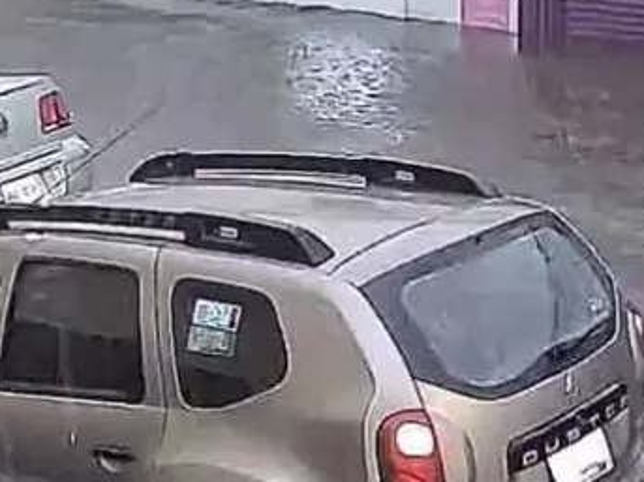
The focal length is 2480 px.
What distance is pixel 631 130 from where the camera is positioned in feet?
59.2

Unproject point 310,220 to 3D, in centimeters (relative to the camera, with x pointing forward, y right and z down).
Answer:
(742, -3, -6)

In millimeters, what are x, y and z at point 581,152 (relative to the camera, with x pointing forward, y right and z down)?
(17053, 1752, -599)

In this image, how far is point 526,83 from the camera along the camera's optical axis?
20.9m

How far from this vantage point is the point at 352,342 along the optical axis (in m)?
6.79

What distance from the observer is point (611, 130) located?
18.0 m

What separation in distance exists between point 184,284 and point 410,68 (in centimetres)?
1517

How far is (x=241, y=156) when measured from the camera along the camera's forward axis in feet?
29.6

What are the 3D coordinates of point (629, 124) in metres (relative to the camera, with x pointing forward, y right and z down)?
(18.32, 2.23, -0.85)

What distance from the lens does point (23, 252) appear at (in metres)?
7.69

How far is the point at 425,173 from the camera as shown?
26.8ft

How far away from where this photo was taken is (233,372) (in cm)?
702

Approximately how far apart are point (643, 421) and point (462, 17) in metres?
17.5

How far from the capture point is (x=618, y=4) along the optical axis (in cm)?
2317
